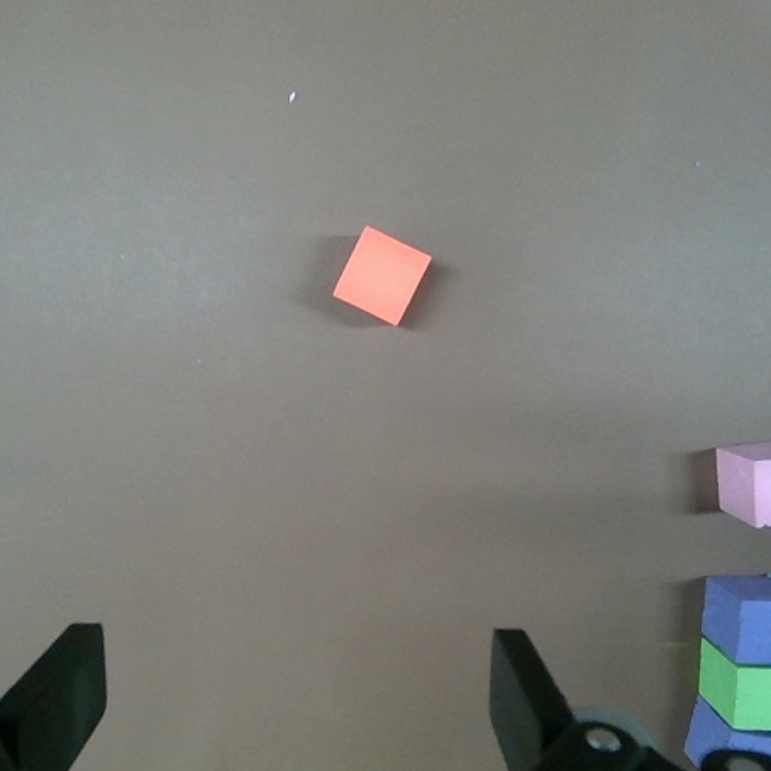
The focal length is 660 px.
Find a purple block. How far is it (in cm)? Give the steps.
Pixel: (754, 619)
Edges: (753, 663), (757, 577)
Apparent size = √((757 − 753)² + (663 − 577)²) = 86 px
Actual size ≈ 7.8 cm
Distance from the camera = focal length × actual size ÷ apparent size = 660 × 7.8 ÷ 86 = 59.9 cm
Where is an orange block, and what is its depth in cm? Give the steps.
Pixel: (382, 275)
Edges: (364, 311), (398, 241)
Apparent size = √((398 − 364)² + (311 − 241)²) = 78 px
Actual size ≈ 6.3 cm
Distance from the camera = focal length × actual size ÷ apparent size = 660 × 6.3 ÷ 78 = 53.3 cm
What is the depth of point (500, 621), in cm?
63.7
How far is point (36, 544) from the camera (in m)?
0.637
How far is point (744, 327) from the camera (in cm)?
59.2
